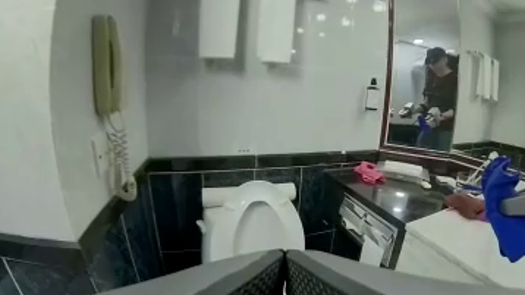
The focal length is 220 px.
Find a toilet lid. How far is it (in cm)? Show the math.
Position in the image: (257, 217)
Opposite edges: (215, 222), (296, 212)
Size in pixels = sqrt((296 - 215)^2 + (222 - 212)^2) = 82 px
Physical size ≈ 30.1 cm
Distance from the camera = focal length * physical size / size in pixels = 220 * 30.1 / 82 = 80.8 cm
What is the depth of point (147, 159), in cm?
80.5
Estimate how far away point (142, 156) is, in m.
0.758
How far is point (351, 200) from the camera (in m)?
0.899
